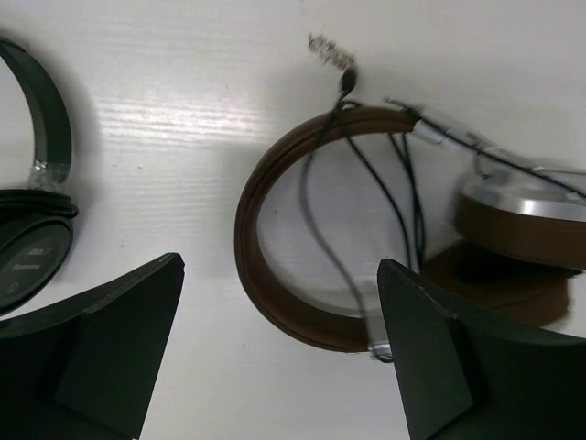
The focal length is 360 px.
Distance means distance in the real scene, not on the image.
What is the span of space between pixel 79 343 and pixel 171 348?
0.651 ft

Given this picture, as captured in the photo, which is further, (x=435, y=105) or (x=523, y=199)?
(x=435, y=105)

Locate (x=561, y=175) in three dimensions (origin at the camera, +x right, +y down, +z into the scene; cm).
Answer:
(13.1, -2.3, 17.4)

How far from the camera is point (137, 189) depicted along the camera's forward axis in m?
0.23

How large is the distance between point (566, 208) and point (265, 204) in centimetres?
16.1

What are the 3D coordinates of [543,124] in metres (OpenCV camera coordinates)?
(0.157, -0.062, 0.222)

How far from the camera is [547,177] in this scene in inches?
6.63

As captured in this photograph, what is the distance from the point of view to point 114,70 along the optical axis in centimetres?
20.8

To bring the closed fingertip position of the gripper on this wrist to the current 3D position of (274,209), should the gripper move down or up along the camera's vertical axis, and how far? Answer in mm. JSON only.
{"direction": "up", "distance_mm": 26}

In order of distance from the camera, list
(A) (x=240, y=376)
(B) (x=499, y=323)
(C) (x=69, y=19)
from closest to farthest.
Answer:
(B) (x=499, y=323)
(C) (x=69, y=19)
(A) (x=240, y=376)

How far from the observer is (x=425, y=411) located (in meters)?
0.10

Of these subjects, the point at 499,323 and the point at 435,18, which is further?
the point at 435,18

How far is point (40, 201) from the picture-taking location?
0.19 meters

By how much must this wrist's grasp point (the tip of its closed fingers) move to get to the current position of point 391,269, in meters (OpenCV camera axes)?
(0.041, 0.000, -0.022)

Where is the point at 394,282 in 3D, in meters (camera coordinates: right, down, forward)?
(0.035, 0.021, 0.125)

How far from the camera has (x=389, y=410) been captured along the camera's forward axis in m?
0.28

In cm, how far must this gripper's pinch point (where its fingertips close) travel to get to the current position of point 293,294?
10.5

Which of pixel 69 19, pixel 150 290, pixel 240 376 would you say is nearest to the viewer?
pixel 150 290

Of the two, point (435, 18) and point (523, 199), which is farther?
point (435, 18)

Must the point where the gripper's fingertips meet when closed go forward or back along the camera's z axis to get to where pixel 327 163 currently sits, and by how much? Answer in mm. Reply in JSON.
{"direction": "forward", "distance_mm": 77}

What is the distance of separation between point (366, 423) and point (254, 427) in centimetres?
9.1

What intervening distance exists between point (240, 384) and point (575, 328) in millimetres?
255

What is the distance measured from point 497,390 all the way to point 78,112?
244mm

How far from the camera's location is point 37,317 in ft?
0.27

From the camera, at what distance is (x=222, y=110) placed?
21.6cm

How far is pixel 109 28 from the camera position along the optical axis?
202 mm

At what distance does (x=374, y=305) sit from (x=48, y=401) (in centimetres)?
21.6
